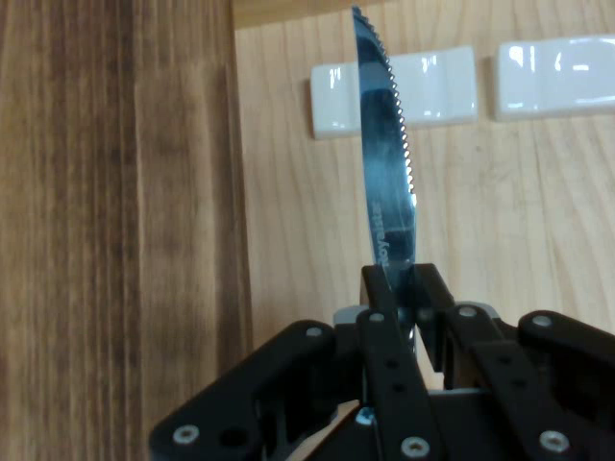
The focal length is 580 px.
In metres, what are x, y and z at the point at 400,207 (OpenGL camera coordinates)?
(0.031, 0.007, -0.193)

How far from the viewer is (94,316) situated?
278 mm

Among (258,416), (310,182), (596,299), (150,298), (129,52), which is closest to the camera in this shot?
(258,416)

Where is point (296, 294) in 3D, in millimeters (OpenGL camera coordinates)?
(-8, -42, -376)

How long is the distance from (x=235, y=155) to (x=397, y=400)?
199 millimetres

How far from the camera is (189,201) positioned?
0.921 ft

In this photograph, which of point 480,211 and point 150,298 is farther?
point 480,211

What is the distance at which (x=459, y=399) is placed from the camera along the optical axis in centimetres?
11.5

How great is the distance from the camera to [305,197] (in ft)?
1.262

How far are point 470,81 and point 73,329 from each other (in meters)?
0.268

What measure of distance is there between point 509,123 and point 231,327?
0.223m

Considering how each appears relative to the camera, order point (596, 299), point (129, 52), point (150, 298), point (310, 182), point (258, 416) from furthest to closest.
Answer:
1. point (310, 182)
2. point (596, 299)
3. point (129, 52)
4. point (150, 298)
5. point (258, 416)

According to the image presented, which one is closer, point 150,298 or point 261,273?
point 150,298

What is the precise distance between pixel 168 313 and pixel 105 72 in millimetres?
131

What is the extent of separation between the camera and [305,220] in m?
0.382

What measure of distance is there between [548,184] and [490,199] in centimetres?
3.5

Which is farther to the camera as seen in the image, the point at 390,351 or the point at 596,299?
the point at 596,299

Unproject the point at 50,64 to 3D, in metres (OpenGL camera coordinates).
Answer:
(-0.136, 0.087, -0.309)

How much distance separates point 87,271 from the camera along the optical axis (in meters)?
0.283

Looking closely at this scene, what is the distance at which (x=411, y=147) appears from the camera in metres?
0.378

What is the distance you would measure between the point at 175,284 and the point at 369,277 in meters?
0.124

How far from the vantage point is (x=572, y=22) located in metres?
0.380

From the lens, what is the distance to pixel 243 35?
415 mm
